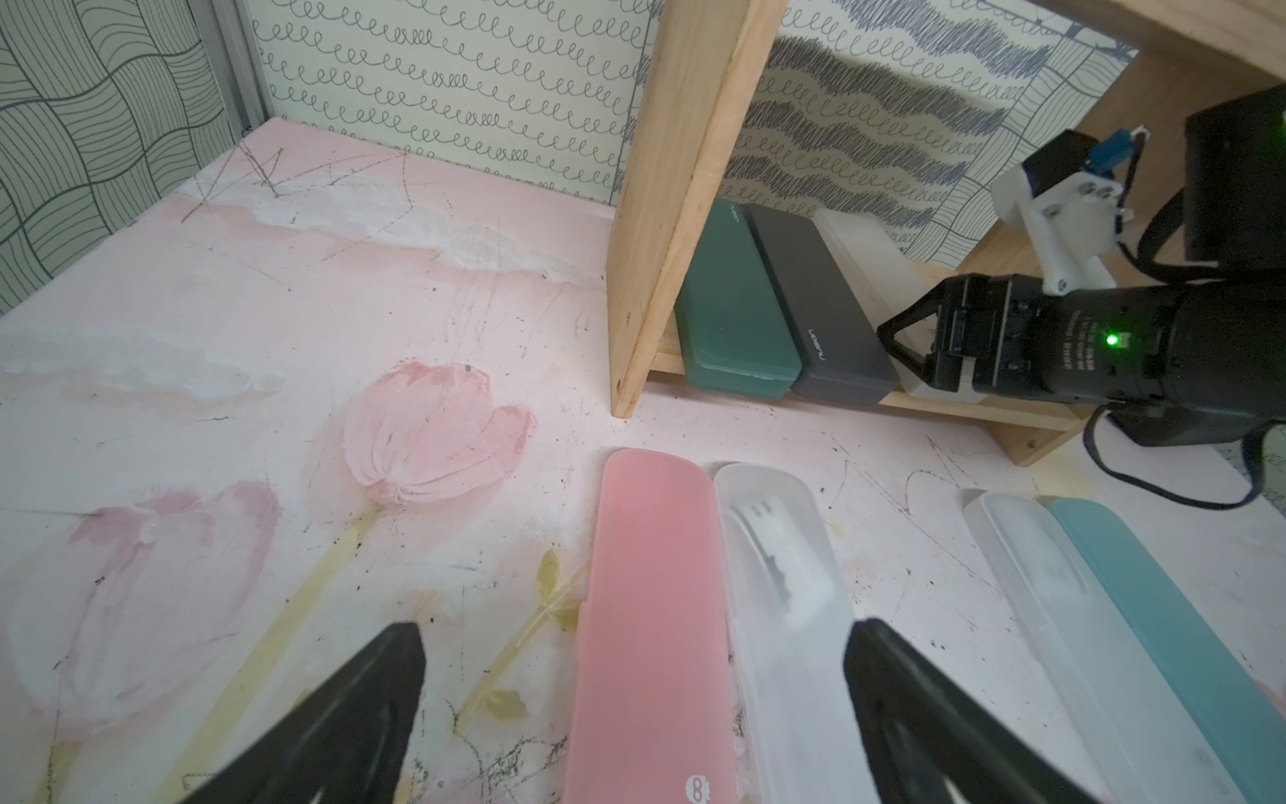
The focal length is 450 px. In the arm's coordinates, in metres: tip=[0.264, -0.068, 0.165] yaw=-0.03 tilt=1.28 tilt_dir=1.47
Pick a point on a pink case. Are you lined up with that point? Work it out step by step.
Pink case: pixel (650, 746)
Where the gripper would land if it went straight down: (553, 771)
Offset right in the picture ~ 0.040 m
Offset up in the picture ~ 0.007 m
Picture right, in the arm's axes = (cos(yaw), sin(yaw)) = (cos(-0.03), sin(-0.03)) = (1.000, -0.030)
Picture up, in the arm's axes = (-sin(yaw), cos(yaw)) = (0.030, 1.000)
Move = offset right * picture right + offset up * picture up = 0.040 * (1.000, -0.030) + 0.007 * (0.030, 1.000) = (0.040, 0.006) m
Goal = tip + move = (0.264, -0.068) + (0.040, 0.006) = (0.304, -0.062) m
Distance to move = sqrt(0.040**2 + 0.006**2) = 0.040 m
Lined up (within 0.02 m)? 0.040 >= 0.02, so no
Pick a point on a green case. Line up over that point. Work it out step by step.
Green case: pixel (734, 336)
Where the gripper would land if it went straight down: (553, 771)
Offset right in the picture ~ 0.076 m
Offset up in the picture ~ 0.188 m
Picture right, in the arm's axes = (cos(yaw), sin(yaw)) = (cos(-0.03), sin(-0.03)) = (1.000, -0.030)
Picture up, in the arm's axes = (-sin(yaw), cos(yaw)) = (0.030, 1.000)
Move = offset right * picture right + offset up * picture up = 0.076 * (1.000, -0.030) + 0.188 * (0.030, 1.000) = (0.082, 0.186) m
Goal = tip + move = (0.264, -0.068) + (0.082, 0.186) = (0.346, 0.118) m
Distance to move = sqrt(0.082**2 + 0.186**2) = 0.203 m
Lined up before moving (within 0.02 m)? 0.203 >= 0.02, so no
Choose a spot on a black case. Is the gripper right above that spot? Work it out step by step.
Black case: pixel (850, 375)
Where the gripper would land if it went straight down: (553, 771)
Offset right in the picture ~ 0.155 m
Offset up in the picture ~ 0.178 m
Picture right, in the arm's axes = (cos(yaw), sin(yaw)) = (cos(-0.03), sin(-0.03)) = (1.000, -0.030)
Picture up, in the arm's axes = (-sin(yaw), cos(yaw)) = (0.030, 1.000)
Move = offset right * picture right + offset up * picture up = 0.155 * (1.000, -0.030) + 0.178 * (0.030, 1.000) = (0.160, 0.173) m
Goal = tip + move = (0.264, -0.068) + (0.160, 0.173) = (0.424, 0.105) m
Distance to move = sqrt(0.160**2 + 0.173**2) = 0.236 m
Lined up (within 0.02 m)? 0.236 >= 0.02, so no
